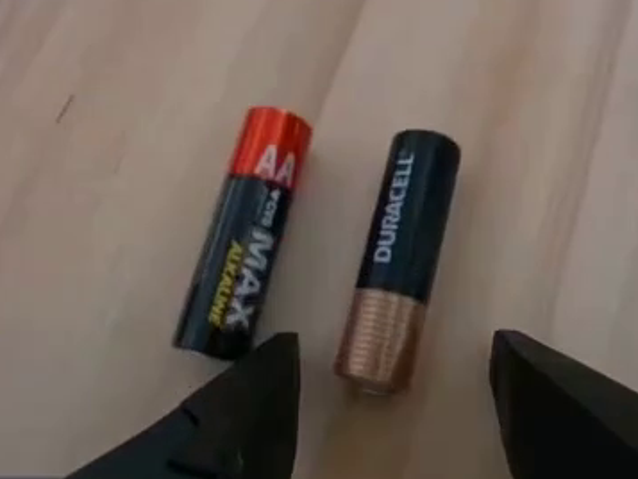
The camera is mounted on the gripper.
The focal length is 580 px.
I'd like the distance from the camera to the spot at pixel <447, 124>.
121 mm
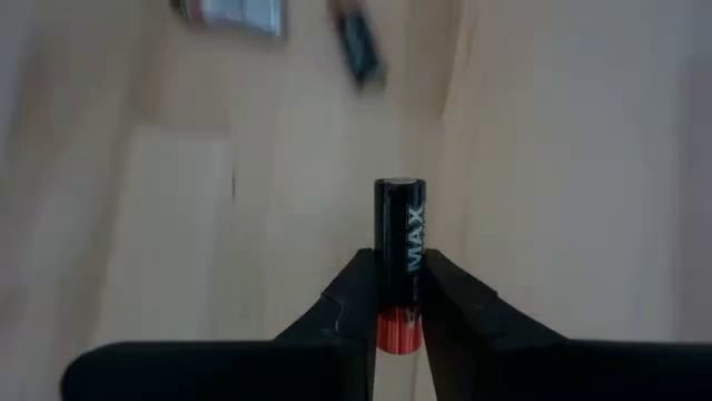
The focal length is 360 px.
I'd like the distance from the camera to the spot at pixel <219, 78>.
158 mm
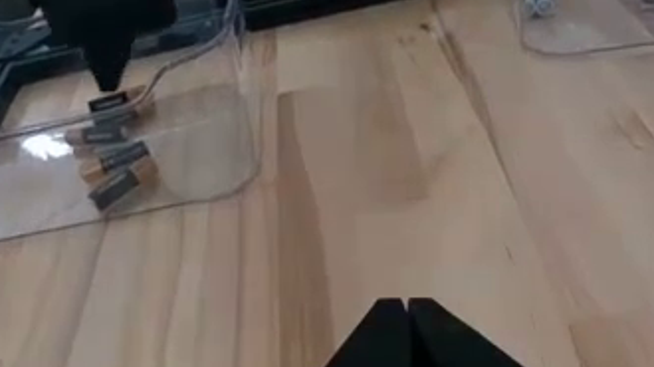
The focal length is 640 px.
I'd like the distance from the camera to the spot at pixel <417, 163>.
406 mm
